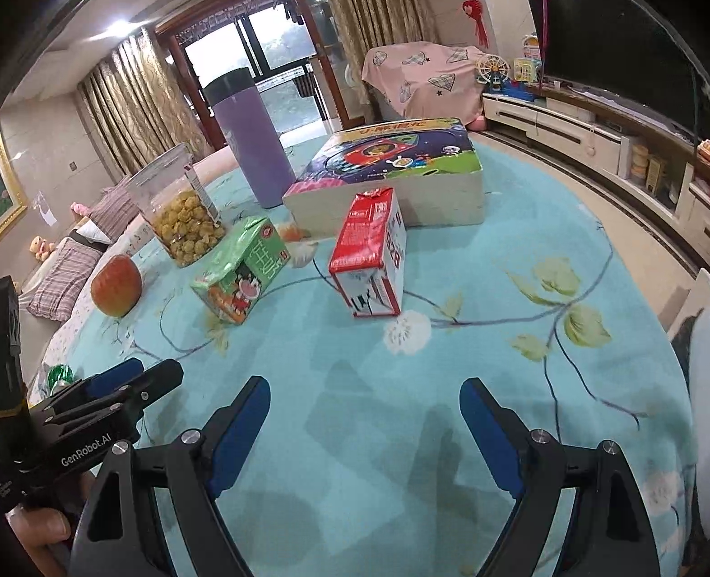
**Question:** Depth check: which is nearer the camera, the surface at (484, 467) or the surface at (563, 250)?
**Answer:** surface at (484, 467)

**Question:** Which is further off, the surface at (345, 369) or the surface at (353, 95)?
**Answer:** surface at (353, 95)

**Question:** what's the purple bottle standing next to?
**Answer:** It's standing next to a thick box with a colorful cartoon picture on its lid.

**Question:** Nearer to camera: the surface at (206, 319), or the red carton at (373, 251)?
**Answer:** red carton at (373, 251)

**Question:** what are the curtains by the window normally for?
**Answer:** Blocking light and giving privacy

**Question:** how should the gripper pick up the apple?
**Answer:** Close the jaws gently around its middle so it doesn't bruise or roll away.

